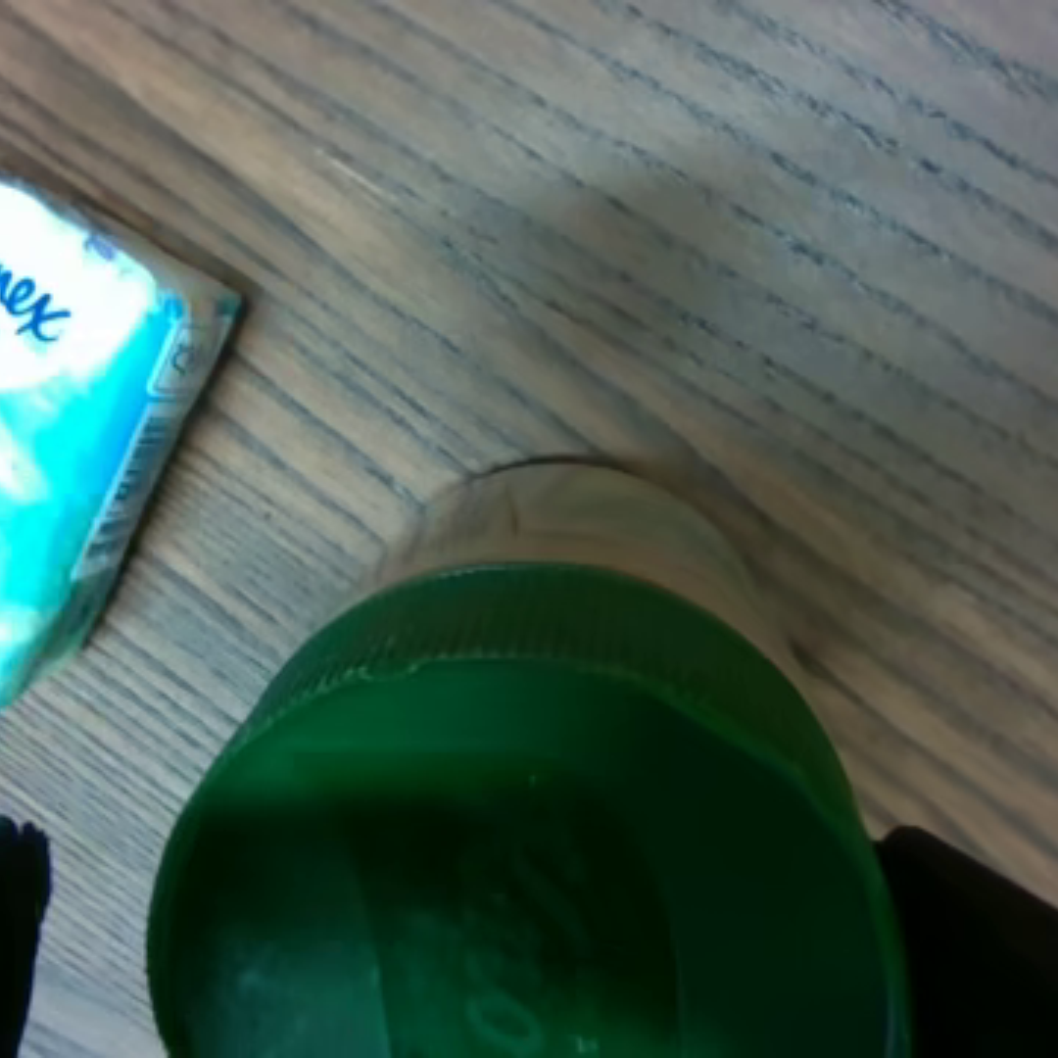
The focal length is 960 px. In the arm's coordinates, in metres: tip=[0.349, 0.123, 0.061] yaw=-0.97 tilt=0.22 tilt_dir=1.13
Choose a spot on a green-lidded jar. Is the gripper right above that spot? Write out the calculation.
Green-lidded jar: at (518, 856)
Spot straight below the gripper: (472, 874)
Error right in the image ≈ 0.006 m
Error up in the image ≈ 0.013 m
Image right, in the arm's axes = (cos(yaw), sin(yaw)) = (cos(-0.97), sin(-0.97)) = (0.565, -0.825)
Image up, in the arm's axes = (-sin(yaw), cos(yaw)) = (0.825, 0.565)
Move = error right × image right + error up × image up = 0.006 × (0.565, -0.825) + 0.013 × (0.825, 0.565) = (0.014, 0.002) m
Goal = tip + move = (0.349, 0.123) + (0.014, 0.002) = (0.363, 0.125) m
Distance to move = √(0.014² + 0.002²) = 0.014 m
Lined up (within 0.02 m)? 0.014 < 0.02, so yes
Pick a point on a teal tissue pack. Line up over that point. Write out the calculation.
Teal tissue pack: at (16, 336)
Spot straight below the gripper: (472, 874)
Error right in the image ≈ -0.070 m
Error up in the image ≈ 0.050 m
Image right, in the arm's axes = (cos(yaw), sin(yaw)) = (cos(-0.97), sin(-0.97)) = (0.565, -0.825)
Image up, in the arm's axes = (-sin(yaw), cos(yaw)) = (0.825, 0.565)
Move = error right × image right + error up × image up = -0.070 × (0.565, -0.825) + 0.050 × (0.825, 0.565) = (0.002, 0.086) m
Goal = tip + move = (0.349, 0.123) + (0.002, 0.086) = (0.351, 0.209) m
Distance to move = √(0.002² + 0.086²) = 0.086 m
Lined up before the move (within 0.02 m)? 0.086 ≥ 0.02, so no
